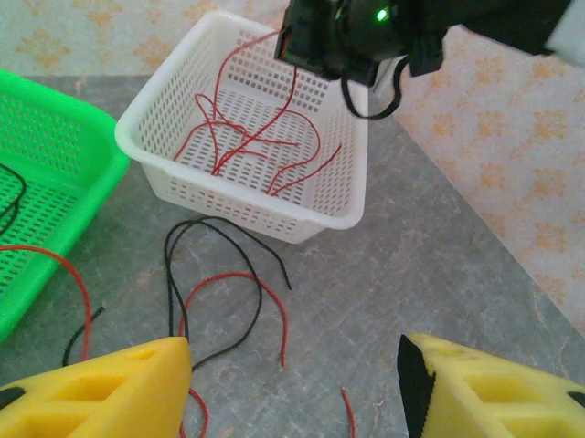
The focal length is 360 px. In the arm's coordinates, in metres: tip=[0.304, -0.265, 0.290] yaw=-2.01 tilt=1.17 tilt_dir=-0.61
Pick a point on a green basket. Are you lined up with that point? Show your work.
Green basket: pixel (58, 141)
Where the gripper would land if lowered vertically: below the image
Gap right in the image ≈ -0.181 m
Gap up in the image ≈ 0.267 m
Image right, in the arm's axes = (cos(yaw), sin(yaw)) = (cos(-2.01), sin(-2.01)) = (-0.425, -0.905)
Image up, in the arm's axes = (-sin(yaw), cos(yaw)) = (0.905, -0.425)
Move = gap right × image right + gap up × image up = -0.181 × (-0.425, -0.905) + 0.267 × (0.905, -0.425) = (0.319, 0.050) m
New position = tip + move = (0.304, -0.265) + (0.319, 0.050) = (0.623, -0.215) m
Distance to move = √(0.319² + 0.050²) = 0.323 m
Lined up (within 0.02 m)? 0.323 ≥ 0.02, so no
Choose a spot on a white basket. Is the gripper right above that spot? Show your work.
White basket: pixel (155, 125)
Where the gripper would land if lowered vertically: below the image
Gap right in the image ≈ -0.092 m
Gap up in the image ≈ 0.309 m
Image right, in the arm's axes = (cos(yaw), sin(yaw)) = (cos(-2.01), sin(-2.01)) = (-0.425, -0.905)
Image up, in the arm's axes = (-sin(yaw), cos(yaw)) = (0.905, -0.425)
Move = gap right × image right + gap up × image up = -0.092 × (-0.425, -0.905) + 0.309 × (0.905, -0.425) = (0.319, -0.048) m
New position = tip + move = (0.304, -0.265) + (0.319, -0.048) = (0.623, -0.313) m
Distance to move = √(0.319² + (-0.048)²) = 0.323 m
Lined up (within 0.02 m)? 0.323 ≥ 0.02, so no
